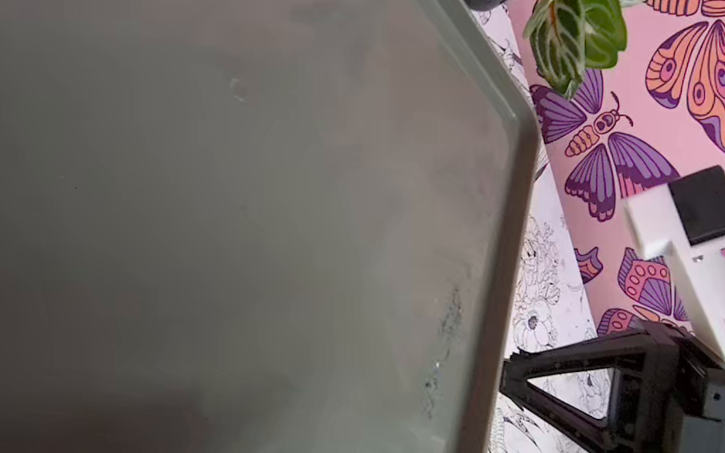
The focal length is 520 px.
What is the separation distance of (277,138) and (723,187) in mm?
200

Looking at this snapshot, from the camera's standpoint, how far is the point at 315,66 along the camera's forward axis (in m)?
0.151

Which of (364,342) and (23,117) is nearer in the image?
(23,117)

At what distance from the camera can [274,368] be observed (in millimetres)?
122

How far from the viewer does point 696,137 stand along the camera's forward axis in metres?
0.644

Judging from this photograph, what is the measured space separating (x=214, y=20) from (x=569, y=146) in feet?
2.374

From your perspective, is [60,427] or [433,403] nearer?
[60,427]

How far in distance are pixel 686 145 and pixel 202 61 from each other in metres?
0.706

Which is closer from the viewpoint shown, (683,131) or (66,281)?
(66,281)

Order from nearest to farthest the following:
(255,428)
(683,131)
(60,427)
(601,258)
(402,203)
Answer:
(60,427) → (255,428) → (402,203) → (683,131) → (601,258)

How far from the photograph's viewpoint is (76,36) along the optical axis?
0.361 feet

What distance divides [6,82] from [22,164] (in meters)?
0.014

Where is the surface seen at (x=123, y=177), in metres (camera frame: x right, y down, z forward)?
(-0.047, -0.009, 0.110)

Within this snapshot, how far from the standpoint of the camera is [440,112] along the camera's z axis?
0.188m

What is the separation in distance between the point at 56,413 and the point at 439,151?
5.16 inches

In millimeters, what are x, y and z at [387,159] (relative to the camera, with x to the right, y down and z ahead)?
(9, -19, 163)

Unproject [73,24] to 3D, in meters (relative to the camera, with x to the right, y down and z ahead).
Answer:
(-0.056, -0.037, 0.110)

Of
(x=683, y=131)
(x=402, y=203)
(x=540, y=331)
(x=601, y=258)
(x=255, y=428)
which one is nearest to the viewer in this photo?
(x=255, y=428)

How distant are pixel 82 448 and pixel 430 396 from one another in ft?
0.300

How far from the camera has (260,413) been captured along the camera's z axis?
11.7cm

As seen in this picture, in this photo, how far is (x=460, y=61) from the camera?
0.204 m

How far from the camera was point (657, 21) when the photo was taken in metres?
0.660

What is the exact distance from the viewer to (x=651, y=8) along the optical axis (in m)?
0.663
